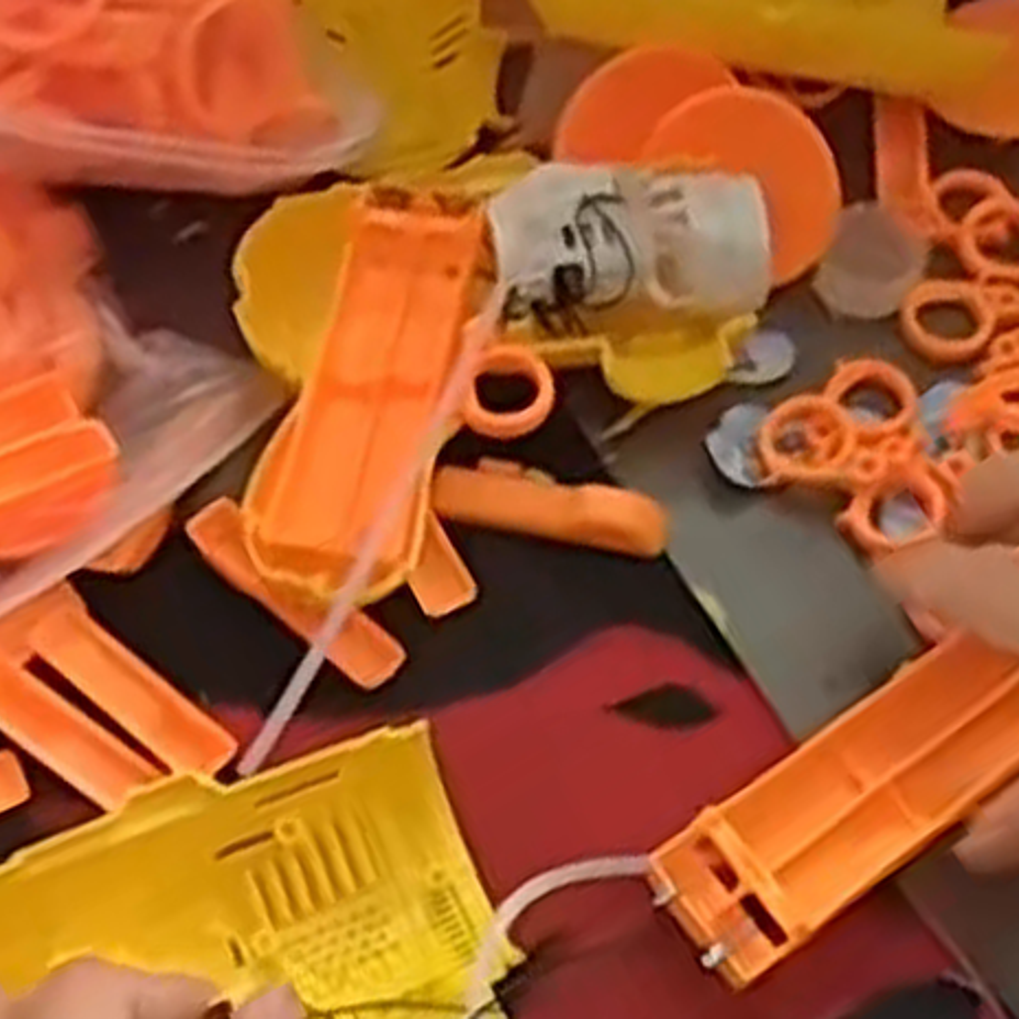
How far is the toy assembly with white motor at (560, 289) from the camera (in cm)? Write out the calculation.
Opposite edges: (236, 324), (773, 251)
Real size ≈ 14.0 cm
Size in the image = √((773 − 236)² + (324 − 251)²) = 542 px
Focal length ≈ 1700 px
Depth = focal length × real size / size in the image = 1700 × 14.0 / 542 = 43.9 cm
